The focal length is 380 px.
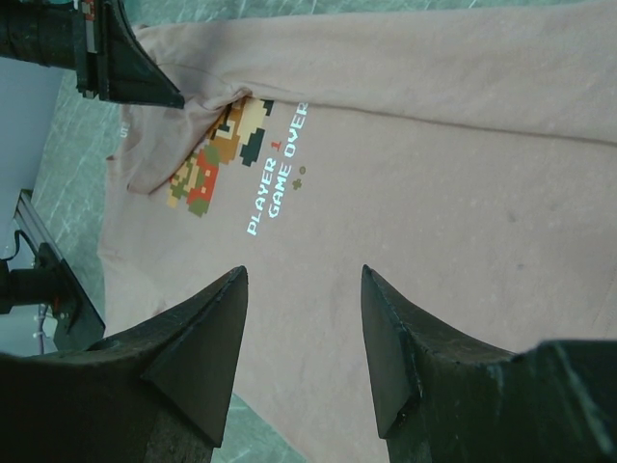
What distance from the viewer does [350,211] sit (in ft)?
1.06

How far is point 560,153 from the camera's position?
0.767 feet

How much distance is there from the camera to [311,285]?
0.34 m

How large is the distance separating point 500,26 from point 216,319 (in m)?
0.27

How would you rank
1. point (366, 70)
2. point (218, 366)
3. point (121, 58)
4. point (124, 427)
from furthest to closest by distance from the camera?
point (121, 58)
point (366, 70)
point (218, 366)
point (124, 427)

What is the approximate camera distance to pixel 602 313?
0.22 meters

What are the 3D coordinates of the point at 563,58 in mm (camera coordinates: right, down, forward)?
(151, -104, 229)

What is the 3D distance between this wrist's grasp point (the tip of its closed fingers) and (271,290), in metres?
0.23

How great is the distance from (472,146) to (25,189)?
936mm

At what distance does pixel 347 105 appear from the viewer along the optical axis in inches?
12.80

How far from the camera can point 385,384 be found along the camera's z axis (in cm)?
9.4

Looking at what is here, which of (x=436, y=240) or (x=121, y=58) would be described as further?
(x=121, y=58)

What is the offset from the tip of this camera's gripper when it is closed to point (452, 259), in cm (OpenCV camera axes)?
(10.2, 0.3, 12.0)

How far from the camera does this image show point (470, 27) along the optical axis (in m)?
0.27

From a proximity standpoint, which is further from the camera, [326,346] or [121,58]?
[121,58]

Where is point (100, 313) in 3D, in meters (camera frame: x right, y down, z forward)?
(-0.333, 0.131, 0.581)

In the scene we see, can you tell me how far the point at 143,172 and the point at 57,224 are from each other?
0.32m

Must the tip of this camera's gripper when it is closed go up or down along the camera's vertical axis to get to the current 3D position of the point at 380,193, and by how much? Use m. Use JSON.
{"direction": "up", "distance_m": 0.047}

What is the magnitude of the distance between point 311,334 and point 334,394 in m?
0.05

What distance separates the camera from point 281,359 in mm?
356

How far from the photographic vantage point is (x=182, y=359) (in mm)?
79

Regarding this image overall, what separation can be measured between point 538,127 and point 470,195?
0.06 meters

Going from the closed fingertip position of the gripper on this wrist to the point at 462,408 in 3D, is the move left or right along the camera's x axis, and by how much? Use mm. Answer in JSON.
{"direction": "right", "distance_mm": 26}

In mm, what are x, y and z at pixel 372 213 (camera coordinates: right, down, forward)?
(46, -13, 310)

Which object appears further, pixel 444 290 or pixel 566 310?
pixel 444 290

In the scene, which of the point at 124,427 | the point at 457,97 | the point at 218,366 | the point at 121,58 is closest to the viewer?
the point at 124,427

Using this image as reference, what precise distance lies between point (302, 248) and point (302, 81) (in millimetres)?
157
